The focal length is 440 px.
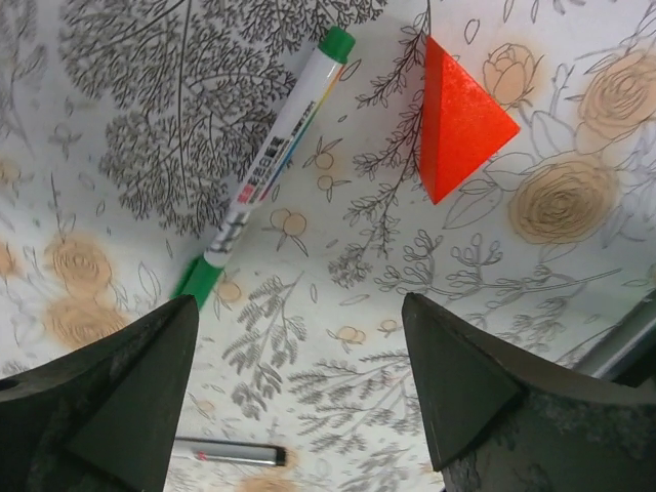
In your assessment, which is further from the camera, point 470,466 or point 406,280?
point 406,280

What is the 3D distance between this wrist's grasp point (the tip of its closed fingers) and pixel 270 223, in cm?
4.5

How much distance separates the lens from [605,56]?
14.6 centimetres

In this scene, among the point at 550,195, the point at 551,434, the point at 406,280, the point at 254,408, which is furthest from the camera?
the point at 254,408

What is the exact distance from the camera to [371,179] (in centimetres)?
17.0

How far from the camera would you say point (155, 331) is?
0.11 m

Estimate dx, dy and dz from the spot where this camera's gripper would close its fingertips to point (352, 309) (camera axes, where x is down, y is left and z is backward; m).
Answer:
(0.009, -0.020, -0.057)

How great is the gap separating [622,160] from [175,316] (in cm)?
16.3

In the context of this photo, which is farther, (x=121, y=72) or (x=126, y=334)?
(x=121, y=72)

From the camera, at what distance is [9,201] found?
0.17 m

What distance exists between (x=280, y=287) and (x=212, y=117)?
0.262 feet

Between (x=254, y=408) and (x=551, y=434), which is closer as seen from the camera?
(x=551, y=434)

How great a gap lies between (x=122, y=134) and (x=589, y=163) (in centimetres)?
17.1

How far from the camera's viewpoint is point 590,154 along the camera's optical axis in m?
0.16

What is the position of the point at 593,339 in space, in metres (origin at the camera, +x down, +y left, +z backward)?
(0.045, -0.127, -0.217)

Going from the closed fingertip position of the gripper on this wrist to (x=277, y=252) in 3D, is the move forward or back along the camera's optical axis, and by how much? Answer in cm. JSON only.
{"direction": "forward", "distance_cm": 3.9}

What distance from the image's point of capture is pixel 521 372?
85 millimetres

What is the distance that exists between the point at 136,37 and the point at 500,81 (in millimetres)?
120

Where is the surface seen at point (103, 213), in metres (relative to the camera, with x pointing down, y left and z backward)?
(-0.013, 0.093, -0.177)

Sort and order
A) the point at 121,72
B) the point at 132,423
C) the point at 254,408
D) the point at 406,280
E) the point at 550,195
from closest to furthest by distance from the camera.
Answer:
the point at 132,423 < the point at 121,72 < the point at 550,195 < the point at 406,280 < the point at 254,408

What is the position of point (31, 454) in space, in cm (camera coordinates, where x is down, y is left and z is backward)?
(2.9, 4.1, -5.8)

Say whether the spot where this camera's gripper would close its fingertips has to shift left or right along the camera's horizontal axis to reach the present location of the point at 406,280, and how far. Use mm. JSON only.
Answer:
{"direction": "right", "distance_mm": 44}

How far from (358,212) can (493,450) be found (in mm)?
109

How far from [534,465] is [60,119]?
6.85 inches

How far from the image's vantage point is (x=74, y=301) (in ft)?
0.67

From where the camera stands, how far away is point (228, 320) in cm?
21.0

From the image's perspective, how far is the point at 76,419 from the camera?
6.9 centimetres
